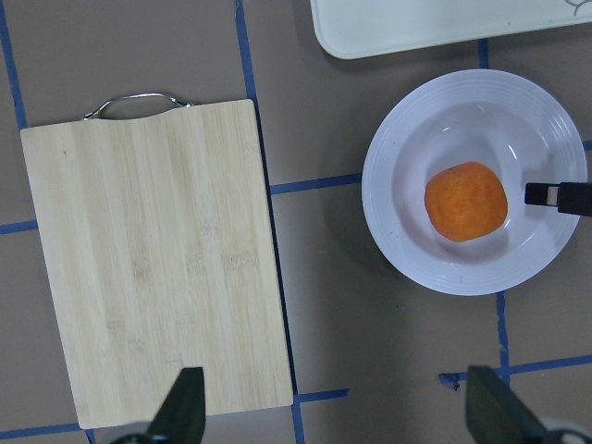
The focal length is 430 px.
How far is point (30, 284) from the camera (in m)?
0.47
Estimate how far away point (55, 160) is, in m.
0.44
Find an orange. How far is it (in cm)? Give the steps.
Position in the image: (465, 201)
Opposite edges: (428, 216), (502, 188)
Size in the image = sqrt((502 - 428)^2 + (216 - 188)^2) = 79 px
True size: about 7.2 cm
Depth = focal length * true size / size in the image = 430 * 7.2 / 79 = 39.2 cm
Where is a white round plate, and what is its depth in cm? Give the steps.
Position in the image: (492, 117)
Opposite edges: (452, 293), (494, 70)
Size in the image = sqrt((494 - 452)^2 + (293 - 70)^2) = 227 px
True size: about 22.5 cm
Depth = focal length * true size / size in the image = 430 * 22.5 / 227 = 42.6 cm
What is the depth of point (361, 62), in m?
0.44
